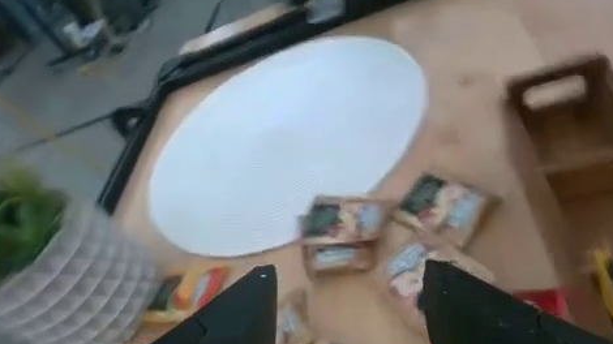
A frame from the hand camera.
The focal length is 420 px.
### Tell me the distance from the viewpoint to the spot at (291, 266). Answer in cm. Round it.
38 centimetres.

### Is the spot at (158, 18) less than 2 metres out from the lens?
No.

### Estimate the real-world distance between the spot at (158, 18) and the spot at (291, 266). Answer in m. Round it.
4.17 metres.

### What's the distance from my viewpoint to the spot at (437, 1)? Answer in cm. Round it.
60 centimetres.

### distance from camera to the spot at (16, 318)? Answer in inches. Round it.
13 inches.

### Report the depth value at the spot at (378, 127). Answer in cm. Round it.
46 centimetres.

